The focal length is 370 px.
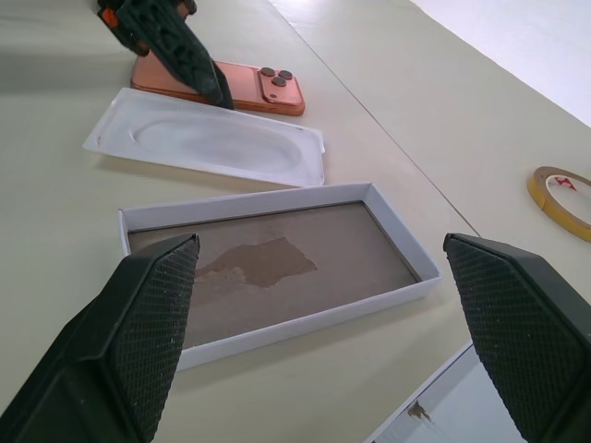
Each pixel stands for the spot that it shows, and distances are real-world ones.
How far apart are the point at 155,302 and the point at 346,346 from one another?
15.1 cm

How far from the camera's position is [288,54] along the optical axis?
0.470m

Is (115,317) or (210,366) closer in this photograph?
(115,317)

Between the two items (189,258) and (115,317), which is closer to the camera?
(115,317)

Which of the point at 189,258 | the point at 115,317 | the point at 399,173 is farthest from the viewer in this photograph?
the point at 399,173

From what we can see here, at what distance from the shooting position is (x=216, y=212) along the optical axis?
0.777ft

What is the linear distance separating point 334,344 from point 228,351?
0.194 feet

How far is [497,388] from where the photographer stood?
7.8 centimetres

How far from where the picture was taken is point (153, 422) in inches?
2.73

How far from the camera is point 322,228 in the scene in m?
0.262

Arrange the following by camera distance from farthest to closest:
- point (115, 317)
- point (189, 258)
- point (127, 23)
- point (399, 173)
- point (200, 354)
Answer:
point (399, 173) > point (127, 23) > point (200, 354) > point (189, 258) > point (115, 317)

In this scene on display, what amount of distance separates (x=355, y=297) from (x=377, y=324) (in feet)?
0.066

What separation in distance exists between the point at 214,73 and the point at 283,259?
0.539ft

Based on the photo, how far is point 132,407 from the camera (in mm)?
62

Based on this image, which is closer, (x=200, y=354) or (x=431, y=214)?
(x=200, y=354)

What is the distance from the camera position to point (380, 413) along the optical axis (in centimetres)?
17.9

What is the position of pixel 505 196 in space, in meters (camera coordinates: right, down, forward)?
(0.211, -0.025, 0.356)

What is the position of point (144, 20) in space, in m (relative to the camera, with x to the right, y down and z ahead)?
(-0.101, -0.139, 0.249)

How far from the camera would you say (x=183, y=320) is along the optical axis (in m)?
0.087

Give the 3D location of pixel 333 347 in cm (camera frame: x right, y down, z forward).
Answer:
(2.3, 6.9, 19.9)

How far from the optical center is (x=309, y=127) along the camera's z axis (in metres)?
0.357

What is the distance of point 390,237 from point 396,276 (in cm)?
3.5

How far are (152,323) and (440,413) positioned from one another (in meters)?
0.172
